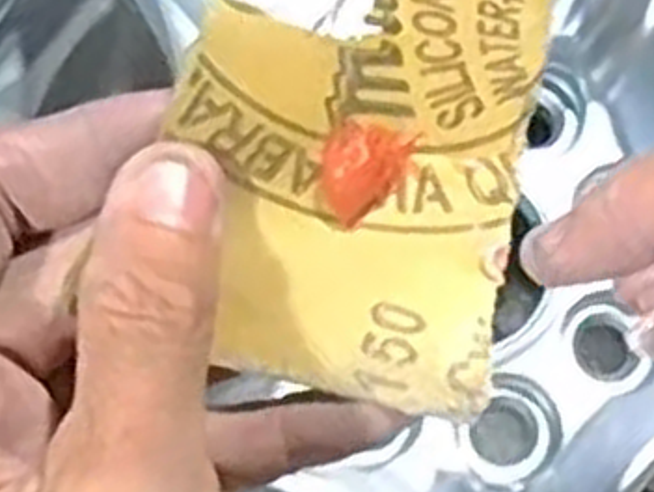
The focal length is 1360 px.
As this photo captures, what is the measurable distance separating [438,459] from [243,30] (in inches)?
6.98

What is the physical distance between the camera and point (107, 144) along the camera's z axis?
0.223 meters

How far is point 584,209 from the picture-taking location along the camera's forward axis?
222 mm

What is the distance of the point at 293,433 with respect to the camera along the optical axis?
0.235 meters

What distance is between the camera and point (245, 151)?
23.2 cm

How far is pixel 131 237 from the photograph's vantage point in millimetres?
218

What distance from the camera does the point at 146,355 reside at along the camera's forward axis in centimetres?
20.3

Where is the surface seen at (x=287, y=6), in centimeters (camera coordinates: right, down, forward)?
(-0.7, -4.0, 22.6)

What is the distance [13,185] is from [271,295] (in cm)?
4.7

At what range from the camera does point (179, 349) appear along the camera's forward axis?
207 mm

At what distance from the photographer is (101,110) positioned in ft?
0.736

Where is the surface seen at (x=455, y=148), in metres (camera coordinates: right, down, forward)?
(0.023, -0.018, 0.244)

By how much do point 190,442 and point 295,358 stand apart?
0.133 ft

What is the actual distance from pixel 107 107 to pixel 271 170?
30 millimetres

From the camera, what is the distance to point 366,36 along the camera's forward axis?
9.17 inches

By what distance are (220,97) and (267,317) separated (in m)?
0.038

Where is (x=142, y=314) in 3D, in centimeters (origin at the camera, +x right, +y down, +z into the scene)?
(-2.8, 1.0, 20.8)

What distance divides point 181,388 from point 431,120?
0.230 ft
